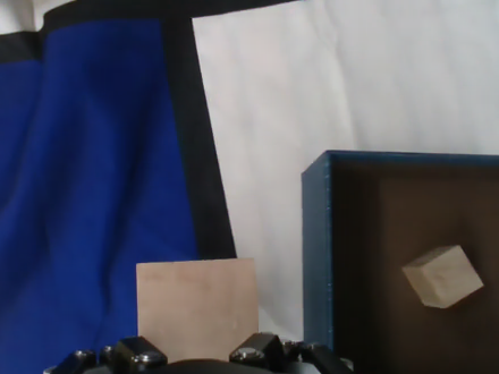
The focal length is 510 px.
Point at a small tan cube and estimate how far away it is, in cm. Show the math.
Pixel: (442, 275)
Opposite edges: (417, 292), (469, 260)
Span in pixels = √((469 - 417)² + (292 - 260)²) = 61 px
Actual span ≈ 3.9 cm
Depth = focal length · actual span / span in pixels = 510 · 3.9 / 61 = 32.6 cm
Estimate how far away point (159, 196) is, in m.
0.364
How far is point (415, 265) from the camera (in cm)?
34.3
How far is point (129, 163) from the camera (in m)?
0.363
